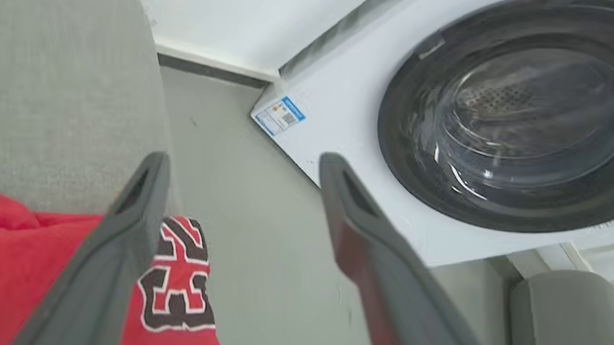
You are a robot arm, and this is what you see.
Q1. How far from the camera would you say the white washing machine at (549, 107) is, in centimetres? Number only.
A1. 74.0

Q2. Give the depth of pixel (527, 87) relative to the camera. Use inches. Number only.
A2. 29.1

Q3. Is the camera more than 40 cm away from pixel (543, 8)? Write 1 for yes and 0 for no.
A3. 1

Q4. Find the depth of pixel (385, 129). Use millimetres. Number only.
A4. 868

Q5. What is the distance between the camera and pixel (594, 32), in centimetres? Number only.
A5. 64.4

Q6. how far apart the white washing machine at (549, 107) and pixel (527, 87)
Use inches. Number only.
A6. 2.0

